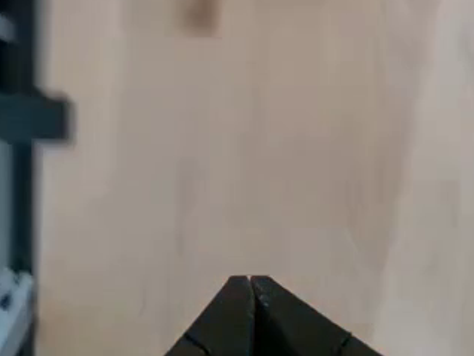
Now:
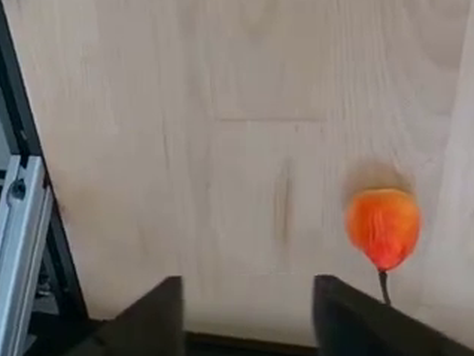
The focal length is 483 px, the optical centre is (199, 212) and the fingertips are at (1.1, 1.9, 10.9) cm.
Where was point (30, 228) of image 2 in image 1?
[9, 339]
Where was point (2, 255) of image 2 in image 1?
out of view
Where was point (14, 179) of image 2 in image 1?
[4, 292]
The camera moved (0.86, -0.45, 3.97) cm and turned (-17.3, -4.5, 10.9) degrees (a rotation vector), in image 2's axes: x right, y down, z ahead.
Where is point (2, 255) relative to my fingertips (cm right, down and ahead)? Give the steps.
Match in image 1: out of view, so can't triangulate
Depth by eye ≈ 24.0 cm
Right of the camera = (x − centre x) × depth / focal length = (2 − 199) × 24.0 / 483 = -9.8 cm
Down from the camera = (y − centre y) × depth / focal length = (255 − 212) × 24.0 / 483 = 2.1 cm
From the fingertips = (right, down, depth) − fingertips = (-9.8, 2.1, 24.0) − (1.1, 1.9, 10.9) = (-10.9, 0.2, 13.1) cm
Would the fingertips close on that exact spot? no
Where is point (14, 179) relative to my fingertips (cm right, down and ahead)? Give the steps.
Match in image 1: (4, 292)
Lens distortion: small
Without the rotation = (4, 292) rotated by (17.3, 4.5, -10.9) degrees = (53, 176)
Disparity in x = 53 − 14 = 39 px
Pixels from centre = 53 − 199 = -146 px
Depth = (focal length × move right − pixels from centre × move ahead) / disparity = (483 × 0.86 − (-146) × 3.97) / 39 = (415.38 − (-579.62)) / 39 = 995 / 39 = 25.5 cm
Right of the camera = (x − centre x) × depth / focal length = (14 − 199) × 25.5 / 483 = -9.8 cm
Down from the camera = (y − centre y) × depth / focal length = (179 − 212) × 25.5 / 483 = -1.7 cm
From the fingertips = (right, down, depth) − fingertips = (-9.8, -1.7, 25.5) − (1.1, 1.9, 10.9) = (-10.9, -3.6, 14.6) cm
Would the fingertips close on that exact spot? no
